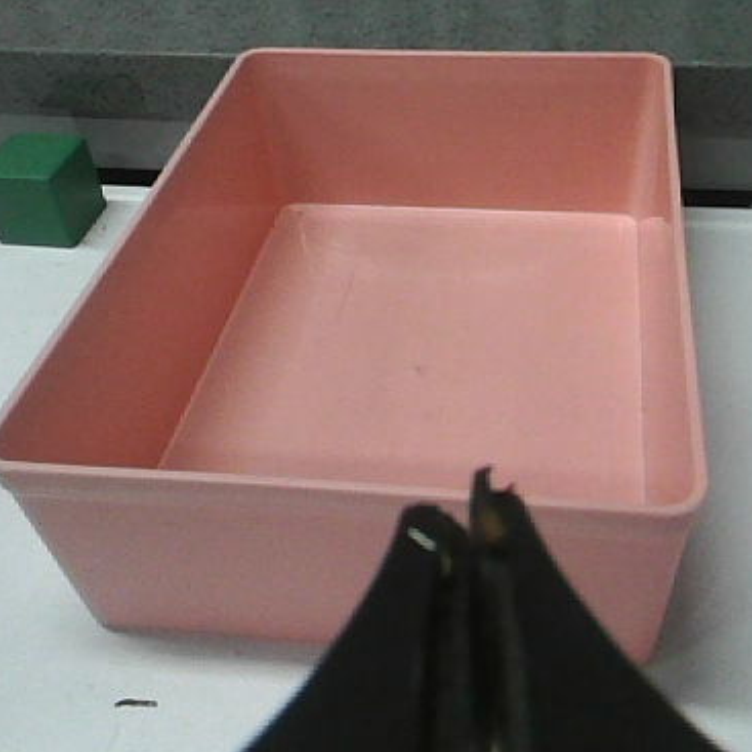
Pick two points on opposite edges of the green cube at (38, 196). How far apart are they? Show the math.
Actual span ≈ 6.7 cm
Edge pixels: (38, 134), (38, 244)
Span in pixels = 244 - 134 = 110 px
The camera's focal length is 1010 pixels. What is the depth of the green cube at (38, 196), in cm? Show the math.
Depth = focal length * actual span / span in pixels = 1010 * 6.7 / 110 = 61.5 cm
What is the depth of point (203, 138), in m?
0.51
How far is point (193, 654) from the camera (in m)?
0.39
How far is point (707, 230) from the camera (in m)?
0.59
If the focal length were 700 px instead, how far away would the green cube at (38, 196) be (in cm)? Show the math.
Depth = focal length * actual span / span in pixels = 700 * 6.7 / 110 = 42.6 cm
